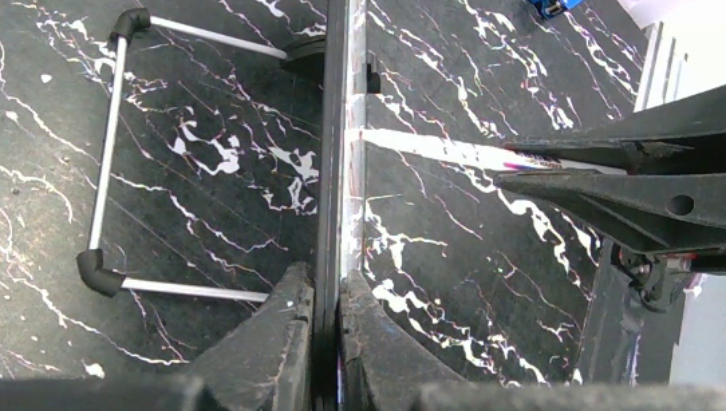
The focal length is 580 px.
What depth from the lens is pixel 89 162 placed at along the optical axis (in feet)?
0.926

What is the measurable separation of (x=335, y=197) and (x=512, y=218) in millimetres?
364

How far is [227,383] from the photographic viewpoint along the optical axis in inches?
2.83

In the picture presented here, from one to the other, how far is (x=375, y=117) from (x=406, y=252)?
9.8 centimetres

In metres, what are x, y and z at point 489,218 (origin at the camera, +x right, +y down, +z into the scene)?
(0.098, 0.010, 0.455)

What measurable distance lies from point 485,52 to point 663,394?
0.511 meters

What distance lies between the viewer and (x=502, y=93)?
514 mm

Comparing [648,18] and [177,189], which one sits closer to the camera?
[177,189]

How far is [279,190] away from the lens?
0.345 metres

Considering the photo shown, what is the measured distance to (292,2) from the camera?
1.294ft

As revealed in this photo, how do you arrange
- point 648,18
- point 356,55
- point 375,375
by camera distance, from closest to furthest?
point 375,375, point 356,55, point 648,18

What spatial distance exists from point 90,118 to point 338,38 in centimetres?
19.7

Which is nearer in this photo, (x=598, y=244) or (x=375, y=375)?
(x=375, y=375)

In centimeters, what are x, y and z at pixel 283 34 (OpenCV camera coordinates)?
(-5.3, -11.3, 38.1)

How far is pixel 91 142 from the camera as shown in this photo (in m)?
0.286

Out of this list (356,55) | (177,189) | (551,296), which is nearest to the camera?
(356,55)

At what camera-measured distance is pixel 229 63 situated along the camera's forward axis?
1.145 ft

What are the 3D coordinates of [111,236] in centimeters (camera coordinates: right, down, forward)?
(-12.4, 1.5, 27.9)

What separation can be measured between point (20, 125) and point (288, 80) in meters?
0.162

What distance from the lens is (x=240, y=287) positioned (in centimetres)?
31.4

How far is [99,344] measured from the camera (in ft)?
0.862

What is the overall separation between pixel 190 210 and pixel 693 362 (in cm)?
52.1

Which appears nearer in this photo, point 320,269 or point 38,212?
point 320,269
